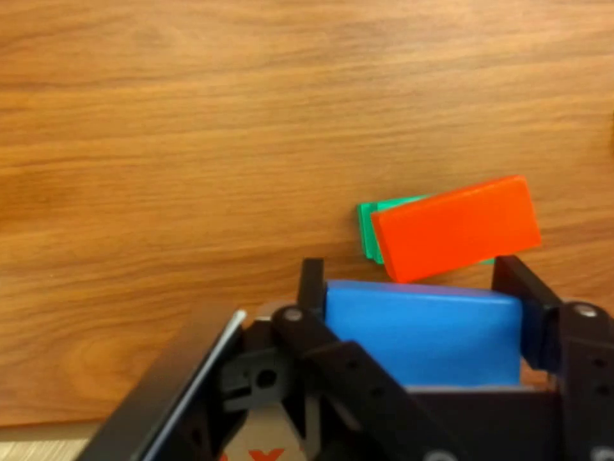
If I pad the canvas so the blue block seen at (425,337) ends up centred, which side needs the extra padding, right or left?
right
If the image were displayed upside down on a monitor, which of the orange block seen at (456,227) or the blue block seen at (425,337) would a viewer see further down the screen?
the orange block
